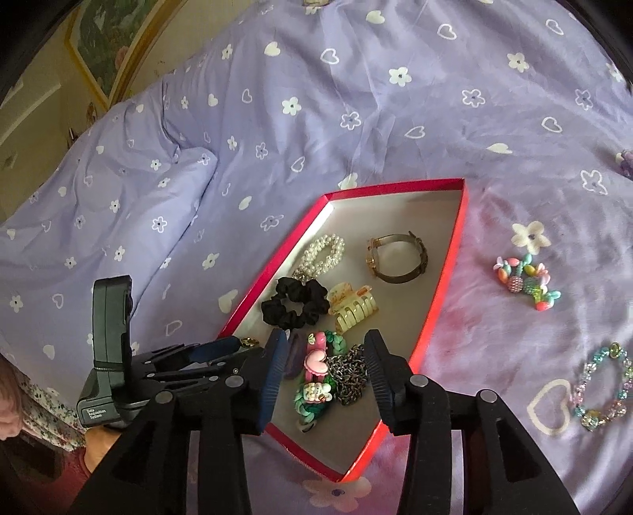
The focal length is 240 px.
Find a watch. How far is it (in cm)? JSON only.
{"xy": [410, 238], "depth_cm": 22.8}
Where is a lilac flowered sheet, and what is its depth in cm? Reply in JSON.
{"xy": [183, 190], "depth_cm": 58.5}
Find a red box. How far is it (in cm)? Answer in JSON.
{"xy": [341, 444], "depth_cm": 13.9}
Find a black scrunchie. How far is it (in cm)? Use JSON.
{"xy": [311, 296], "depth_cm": 22.7}
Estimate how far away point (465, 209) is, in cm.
20.1
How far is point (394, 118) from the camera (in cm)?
36.5
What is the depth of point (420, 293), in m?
0.19
